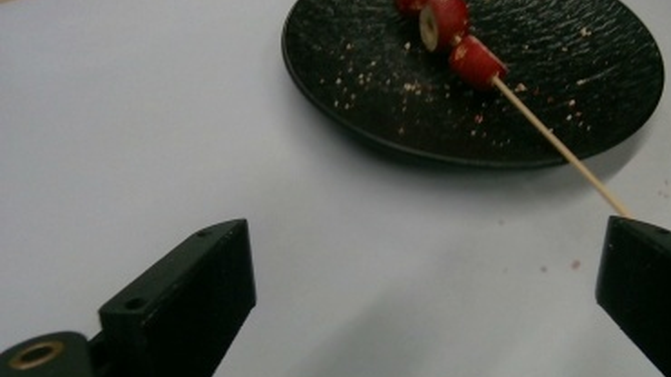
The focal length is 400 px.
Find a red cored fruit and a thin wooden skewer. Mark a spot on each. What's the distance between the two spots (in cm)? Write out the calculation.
Red cored fruit: pixel (476, 64), depth ≈ 19.8 cm
Thin wooden skewer: pixel (501, 86), depth ≈ 19.7 cm
Gap across the image ≈ 1.7 cm
Depth gap = 19.8 − 19.7 = 0.1 cm
Straight-line distance = √(gap across the image² + depth gap²) = √(1.7² + 0.1²) = 1.7 cm
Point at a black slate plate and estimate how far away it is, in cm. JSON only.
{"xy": [572, 42], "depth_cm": 23.6}
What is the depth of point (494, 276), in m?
0.16
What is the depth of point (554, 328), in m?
0.15
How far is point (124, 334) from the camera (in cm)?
5.7
